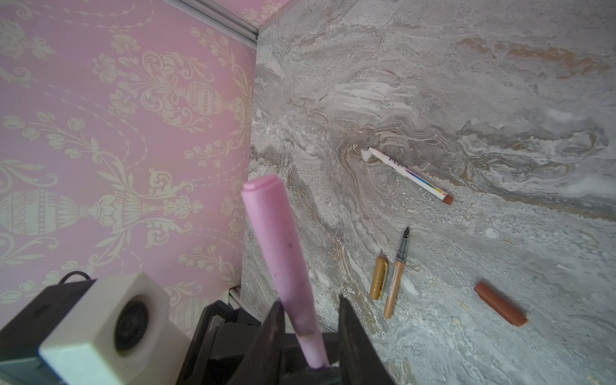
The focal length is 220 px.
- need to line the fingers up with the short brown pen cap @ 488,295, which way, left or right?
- The short brown pen cap @ 488,295? right.
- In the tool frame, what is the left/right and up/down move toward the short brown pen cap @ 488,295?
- Shift 18.3 cm to the right and 10.3 cm down.
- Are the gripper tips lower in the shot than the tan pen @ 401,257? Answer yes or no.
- Yes.
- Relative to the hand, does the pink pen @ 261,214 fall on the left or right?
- I'm going with left.
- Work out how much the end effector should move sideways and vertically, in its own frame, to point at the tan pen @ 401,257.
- To center the tan pen @ 401,257 on the tool axis, the gripper moves 12.2 cm to the right and 11.7 cm down.
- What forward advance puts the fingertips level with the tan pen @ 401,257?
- 15.2 cm more.
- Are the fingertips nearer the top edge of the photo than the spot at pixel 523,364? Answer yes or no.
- Yes.
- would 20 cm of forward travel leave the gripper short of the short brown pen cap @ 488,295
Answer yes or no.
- no
